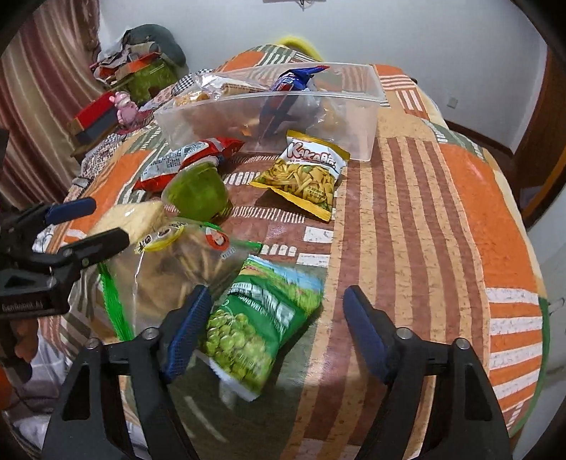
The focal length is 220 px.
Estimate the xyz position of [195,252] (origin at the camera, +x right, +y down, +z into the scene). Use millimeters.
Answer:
(-50, 13, 119)

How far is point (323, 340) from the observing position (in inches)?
4.01

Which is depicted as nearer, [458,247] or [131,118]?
[458,247]

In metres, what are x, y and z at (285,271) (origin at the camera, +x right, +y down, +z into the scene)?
(0.001, 0.022, 0.113)

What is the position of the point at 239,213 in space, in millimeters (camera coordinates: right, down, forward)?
(-35, -13, 177)

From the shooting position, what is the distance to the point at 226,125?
211 mm

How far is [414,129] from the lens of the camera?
22.5 cm

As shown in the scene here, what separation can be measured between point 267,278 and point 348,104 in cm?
15.5

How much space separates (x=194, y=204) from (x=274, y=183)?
0.063 metres

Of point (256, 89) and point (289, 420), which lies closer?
point (289, 420)

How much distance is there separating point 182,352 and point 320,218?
12.5 cm

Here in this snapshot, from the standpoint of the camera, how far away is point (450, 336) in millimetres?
91

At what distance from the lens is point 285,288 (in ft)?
0.338

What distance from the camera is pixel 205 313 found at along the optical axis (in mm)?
96

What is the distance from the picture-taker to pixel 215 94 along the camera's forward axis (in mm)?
187

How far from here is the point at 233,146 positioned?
0.686 ft

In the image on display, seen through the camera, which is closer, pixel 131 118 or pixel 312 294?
pixel 312 294

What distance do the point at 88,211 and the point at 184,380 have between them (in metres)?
0.180

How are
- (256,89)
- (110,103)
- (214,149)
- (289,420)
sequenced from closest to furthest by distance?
1. (289,420)
2. (214,149)
3. (256,89)
4. (110,103)

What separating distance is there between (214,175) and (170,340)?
5.22 inches

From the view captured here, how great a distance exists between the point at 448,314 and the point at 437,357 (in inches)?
2.49

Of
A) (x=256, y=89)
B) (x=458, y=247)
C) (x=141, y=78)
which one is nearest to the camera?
(x=458, y=247)

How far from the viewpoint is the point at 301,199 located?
6.45 inches
